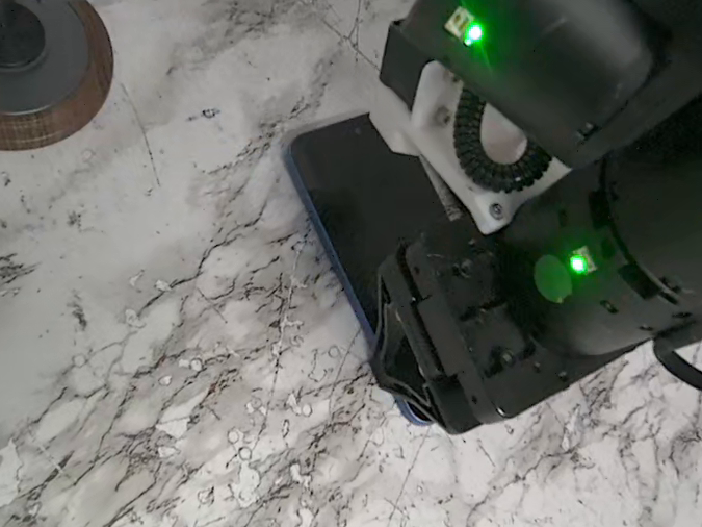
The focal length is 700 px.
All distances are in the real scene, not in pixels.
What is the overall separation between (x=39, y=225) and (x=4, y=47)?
0.078 meters

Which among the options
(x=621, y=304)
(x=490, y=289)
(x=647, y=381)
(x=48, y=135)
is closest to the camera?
(x=621, y=304)

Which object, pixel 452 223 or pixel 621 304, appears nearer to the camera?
pixel 621 304

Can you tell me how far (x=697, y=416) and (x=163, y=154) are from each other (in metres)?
0.314

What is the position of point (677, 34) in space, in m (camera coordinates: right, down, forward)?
(0.072, -0.047, 0.155)

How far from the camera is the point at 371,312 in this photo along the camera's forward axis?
33.2cm

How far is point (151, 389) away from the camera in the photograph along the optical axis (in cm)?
28.9

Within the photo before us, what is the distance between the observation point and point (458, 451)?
33.3 centimetres

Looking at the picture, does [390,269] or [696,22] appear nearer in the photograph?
[696,22]

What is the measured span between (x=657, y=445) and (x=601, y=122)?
0.262 m

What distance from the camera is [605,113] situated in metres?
0.167

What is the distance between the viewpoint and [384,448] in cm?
31.9

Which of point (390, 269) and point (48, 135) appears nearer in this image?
point (390, 269)

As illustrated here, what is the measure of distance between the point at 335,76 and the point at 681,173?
0.234m

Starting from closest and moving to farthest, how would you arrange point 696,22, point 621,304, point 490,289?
1. point 696,22
2. point 621,304
3. point 490,289

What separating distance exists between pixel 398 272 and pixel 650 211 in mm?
106

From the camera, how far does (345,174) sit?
352 mm

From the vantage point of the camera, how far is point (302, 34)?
38.5 cm

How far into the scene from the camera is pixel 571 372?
0.251 meters

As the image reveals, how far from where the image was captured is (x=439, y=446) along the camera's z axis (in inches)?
13.01

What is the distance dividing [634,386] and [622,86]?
0.859ft

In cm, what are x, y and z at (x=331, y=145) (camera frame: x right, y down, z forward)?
(-1.0, -5.7, 35.6)

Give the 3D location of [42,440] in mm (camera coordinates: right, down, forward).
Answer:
(-119, 63, 267)
